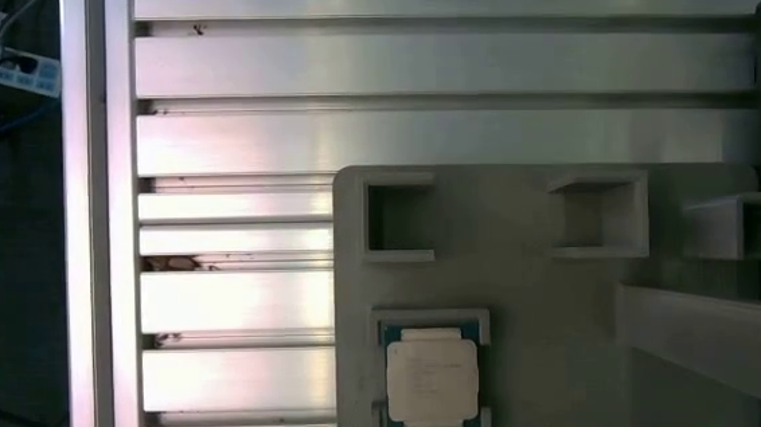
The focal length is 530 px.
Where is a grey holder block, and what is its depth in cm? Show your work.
Pixel: (750, 224)
Edge pixels: (741, 194), (742, 258)
Size in the image = sqrt((742 - 741)^2 + (258 - 194)^2) = 64 px
True size: about 2.8 cm
Distance = focal length * true size / size in the image = 530 * 2.8 / 64 = 23.2 cm
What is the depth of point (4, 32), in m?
1.043
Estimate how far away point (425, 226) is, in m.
0.264
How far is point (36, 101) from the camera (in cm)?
104.2
